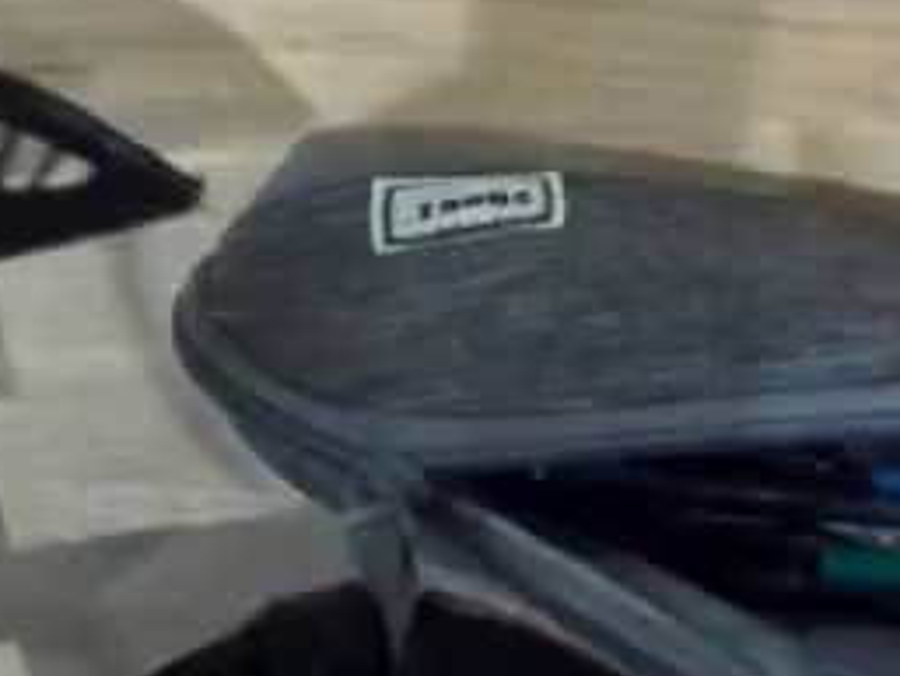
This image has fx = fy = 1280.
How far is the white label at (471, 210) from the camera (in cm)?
24.7
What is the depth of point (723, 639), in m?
0.229
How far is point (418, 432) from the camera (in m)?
0.218
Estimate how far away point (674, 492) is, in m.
0.260
